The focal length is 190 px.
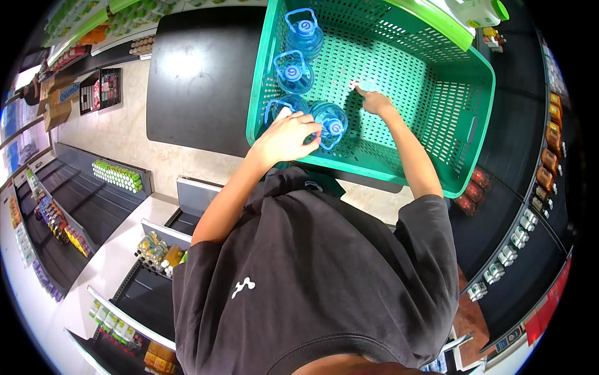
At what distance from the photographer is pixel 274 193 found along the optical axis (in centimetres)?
49.3

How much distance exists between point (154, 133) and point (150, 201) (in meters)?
1.19

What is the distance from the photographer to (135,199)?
1.53 m

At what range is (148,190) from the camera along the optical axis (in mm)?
1618

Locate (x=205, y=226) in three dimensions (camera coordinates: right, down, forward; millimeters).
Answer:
(-171, 83, 365)

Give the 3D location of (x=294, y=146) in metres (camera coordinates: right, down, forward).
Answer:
(0.012, -0.075, 0.360)

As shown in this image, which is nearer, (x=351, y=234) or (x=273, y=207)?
(x=351, y=234)

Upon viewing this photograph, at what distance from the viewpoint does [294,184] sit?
0.52 m

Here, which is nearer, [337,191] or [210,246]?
[210,246]

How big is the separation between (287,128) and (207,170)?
1427 millimetres

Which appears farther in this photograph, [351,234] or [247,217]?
[247,217]

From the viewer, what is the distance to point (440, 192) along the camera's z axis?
30.0 cm

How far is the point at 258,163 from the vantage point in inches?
13.66

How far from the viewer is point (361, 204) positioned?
1641 millimetres

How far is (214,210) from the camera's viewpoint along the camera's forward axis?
14.21 inches

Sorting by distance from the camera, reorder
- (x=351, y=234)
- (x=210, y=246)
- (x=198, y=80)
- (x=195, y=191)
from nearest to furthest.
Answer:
1. (x=351, y=234)
2. (x=210, y=246)
3. (x=198, y=80)
4. (x=195, y=191)

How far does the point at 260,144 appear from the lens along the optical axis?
351 mm

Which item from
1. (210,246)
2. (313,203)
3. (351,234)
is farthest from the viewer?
(313,203)

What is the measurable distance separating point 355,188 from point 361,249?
1.38 meters

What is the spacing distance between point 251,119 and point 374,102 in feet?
1.12

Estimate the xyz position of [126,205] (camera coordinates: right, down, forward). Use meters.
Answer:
(-1.840, 0.223, 1.602)

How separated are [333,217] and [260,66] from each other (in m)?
0.31

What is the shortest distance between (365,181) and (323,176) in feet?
0.65
